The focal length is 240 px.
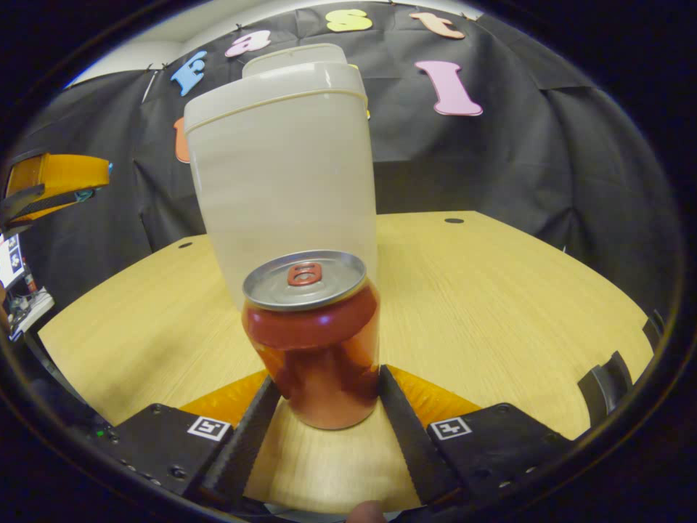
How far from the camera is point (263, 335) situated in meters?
0.083

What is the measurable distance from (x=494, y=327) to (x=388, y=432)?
0.145 meters

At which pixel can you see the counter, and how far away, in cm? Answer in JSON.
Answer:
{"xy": [504, 305], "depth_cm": 21.0}

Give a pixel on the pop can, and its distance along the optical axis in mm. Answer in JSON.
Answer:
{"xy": [313, 341], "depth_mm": 80}

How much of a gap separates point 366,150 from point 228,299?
26.9cm

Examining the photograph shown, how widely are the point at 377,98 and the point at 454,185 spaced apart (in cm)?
40.1

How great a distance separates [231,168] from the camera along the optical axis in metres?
0.178

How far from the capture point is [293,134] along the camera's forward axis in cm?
16.8

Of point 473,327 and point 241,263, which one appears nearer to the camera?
point 473,327

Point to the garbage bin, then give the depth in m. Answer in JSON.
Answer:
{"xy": [282, 174], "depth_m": 0.185}

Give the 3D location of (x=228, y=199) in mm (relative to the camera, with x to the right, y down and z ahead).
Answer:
(-112, -68, 192)

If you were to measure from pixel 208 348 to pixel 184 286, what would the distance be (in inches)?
8.63

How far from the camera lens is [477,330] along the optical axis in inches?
7.20

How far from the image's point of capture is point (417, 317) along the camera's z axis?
218 mm

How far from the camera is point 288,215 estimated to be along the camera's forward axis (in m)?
0.201

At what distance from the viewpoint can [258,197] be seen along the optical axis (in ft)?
0.630

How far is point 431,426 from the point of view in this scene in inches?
2.50

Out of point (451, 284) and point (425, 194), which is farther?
point (425, 194)

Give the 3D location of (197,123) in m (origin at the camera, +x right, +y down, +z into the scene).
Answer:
(-0.144, -0.157, 0.153)

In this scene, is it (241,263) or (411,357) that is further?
(241,263)
